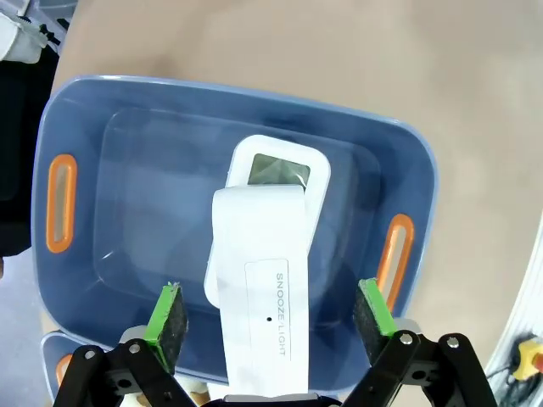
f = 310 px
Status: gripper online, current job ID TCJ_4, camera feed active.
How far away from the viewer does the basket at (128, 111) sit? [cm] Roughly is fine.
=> 25 cm
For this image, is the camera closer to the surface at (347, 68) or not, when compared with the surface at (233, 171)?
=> no
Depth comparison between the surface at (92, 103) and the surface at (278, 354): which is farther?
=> the surface at (92, 103)
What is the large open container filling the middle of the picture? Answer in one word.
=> bin
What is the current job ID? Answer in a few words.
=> TCJ_4
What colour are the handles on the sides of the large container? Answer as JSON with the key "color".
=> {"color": "orange"}
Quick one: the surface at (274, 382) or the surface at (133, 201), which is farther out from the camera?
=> the surface at (133, 201)
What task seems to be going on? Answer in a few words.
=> Moving white items into or out of a bin
